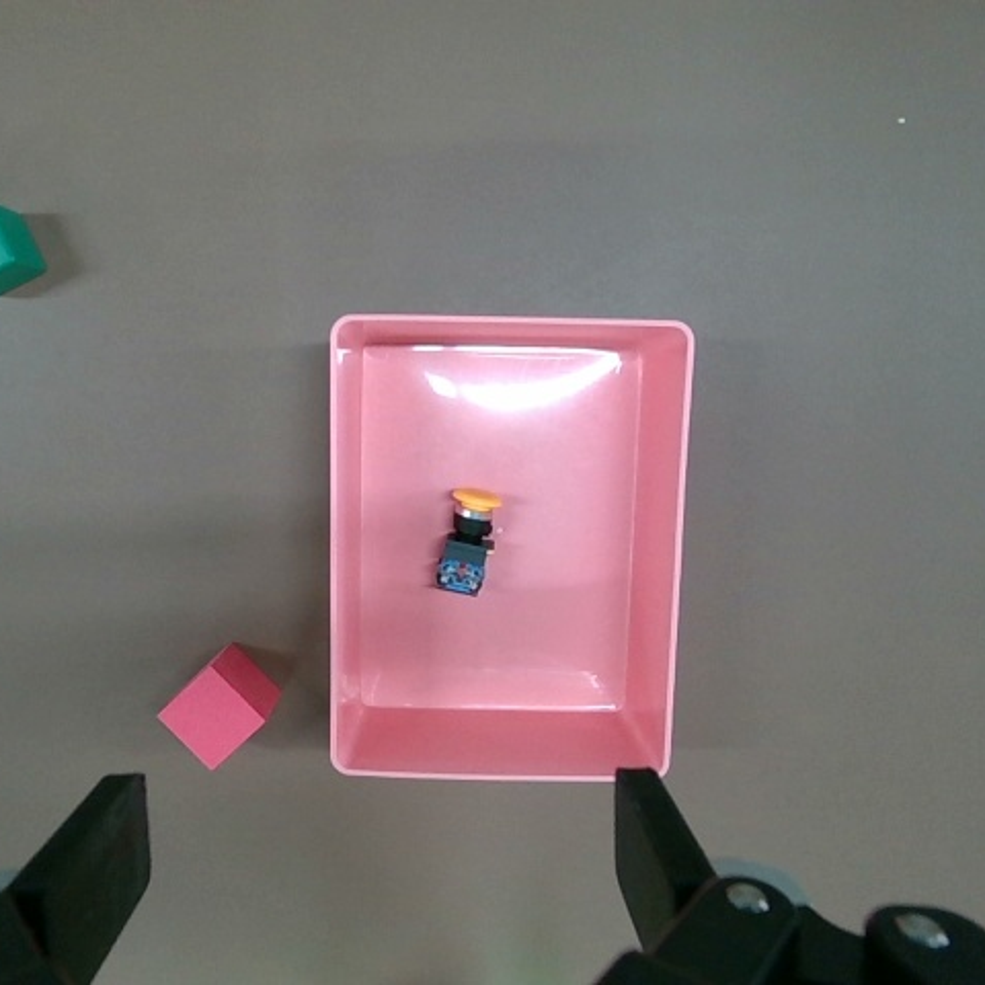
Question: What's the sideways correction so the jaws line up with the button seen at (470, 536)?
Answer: Right: 4.4 cm

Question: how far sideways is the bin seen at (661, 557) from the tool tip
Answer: Right: 17.8 cm

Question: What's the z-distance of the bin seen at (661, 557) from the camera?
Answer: Around 56.7 cm

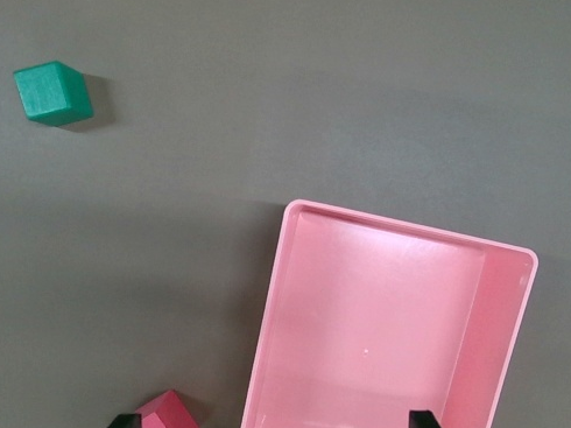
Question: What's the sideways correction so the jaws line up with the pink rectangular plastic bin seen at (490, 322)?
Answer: Right: 20.8 cm

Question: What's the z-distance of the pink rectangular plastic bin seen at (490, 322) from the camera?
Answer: Around 47.3 cm

